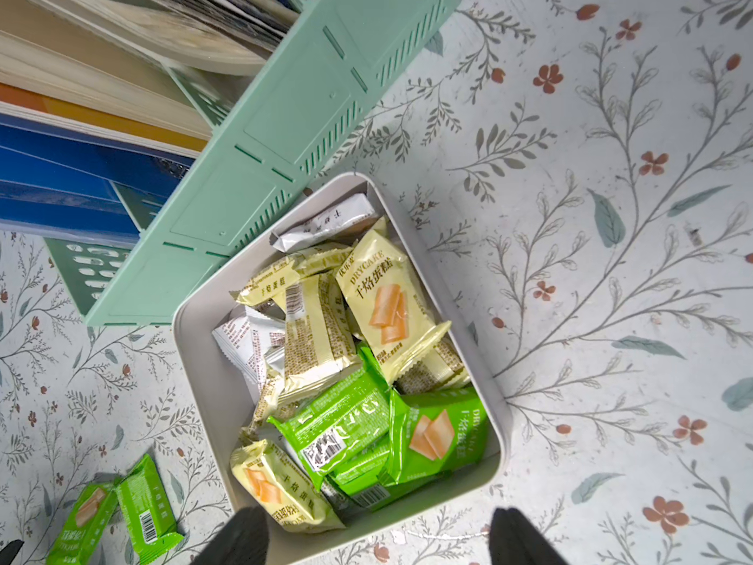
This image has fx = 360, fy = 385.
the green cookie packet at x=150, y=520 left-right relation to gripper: Left.
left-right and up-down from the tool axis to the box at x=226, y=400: Left 4.9 in, down 3.7 in.
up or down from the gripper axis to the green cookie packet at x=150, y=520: Down.
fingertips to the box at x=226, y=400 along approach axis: 6.5 in.
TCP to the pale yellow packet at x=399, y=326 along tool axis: 4.8 in.
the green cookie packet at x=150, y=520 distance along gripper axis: 6.2 in.
